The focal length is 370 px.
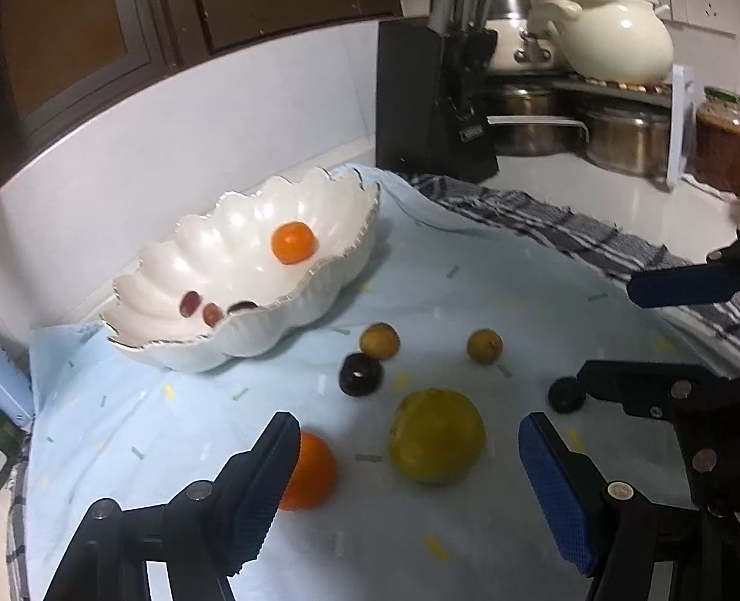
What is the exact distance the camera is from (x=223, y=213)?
41.8 cm

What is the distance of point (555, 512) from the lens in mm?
72

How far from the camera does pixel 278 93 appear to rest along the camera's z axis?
42.2 centimetres

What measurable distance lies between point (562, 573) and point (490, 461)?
0.07 metres

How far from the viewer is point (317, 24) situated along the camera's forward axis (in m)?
0.46

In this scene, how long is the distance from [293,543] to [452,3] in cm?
45.7

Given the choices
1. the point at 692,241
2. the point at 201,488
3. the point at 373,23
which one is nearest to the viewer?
the point at 201,488

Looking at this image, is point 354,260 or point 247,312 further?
point 354,260

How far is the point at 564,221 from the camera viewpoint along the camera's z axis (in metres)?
0.33

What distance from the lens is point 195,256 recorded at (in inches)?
15.58

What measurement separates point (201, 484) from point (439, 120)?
0.41m

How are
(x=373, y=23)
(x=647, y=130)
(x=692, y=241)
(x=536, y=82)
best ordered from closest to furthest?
(x=692, y=241) < (x=647, y=130) < (x=536, y=82) < (x=373, y=23)

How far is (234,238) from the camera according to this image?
1.362 ft

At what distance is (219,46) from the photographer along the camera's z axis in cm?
39.3

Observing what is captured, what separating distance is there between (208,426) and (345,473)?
11.3cm

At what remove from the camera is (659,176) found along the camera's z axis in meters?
0.37

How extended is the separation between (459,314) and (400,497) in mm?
133

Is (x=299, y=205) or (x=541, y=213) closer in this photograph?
(x=541, y=213)

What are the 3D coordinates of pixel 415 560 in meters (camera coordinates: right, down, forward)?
(0.018, 0.118, 0.137)

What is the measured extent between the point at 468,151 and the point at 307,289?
0.987ft

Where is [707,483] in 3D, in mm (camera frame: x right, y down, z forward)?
(79, 43, 51)

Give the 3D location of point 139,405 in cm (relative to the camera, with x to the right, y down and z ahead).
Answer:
(-20.1, 8.6, 26.4)
